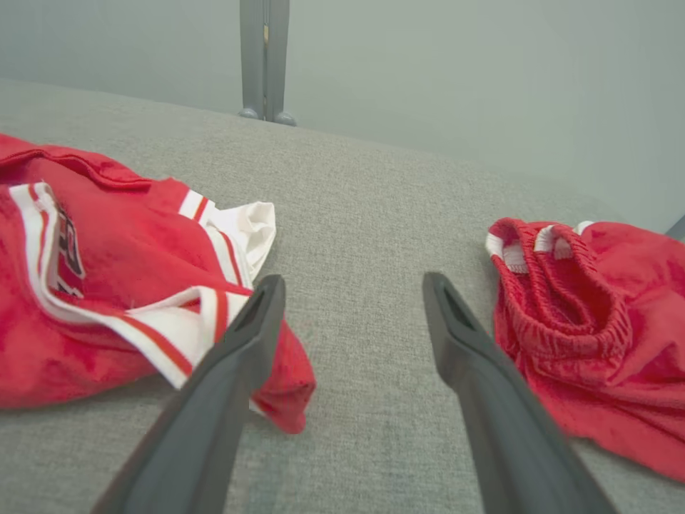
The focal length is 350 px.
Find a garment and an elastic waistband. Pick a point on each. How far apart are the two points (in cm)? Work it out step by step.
Garment: pixel (26, 285), depth: about 13.6 cm
Elastic waistband: pixel (611, 343), depth: about 15.3 cm
Offset across the image: about 24.7 cm
Depth offset = 15.3 - 13.6 = 1.7 cm
Distance = sqrt(offset across the image^2 + depth offset^2) = sqrt(24.7^2 + 1.7^2) = 24.8 cm
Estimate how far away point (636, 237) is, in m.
0.232
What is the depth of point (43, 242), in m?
0.146
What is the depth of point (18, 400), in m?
0.125
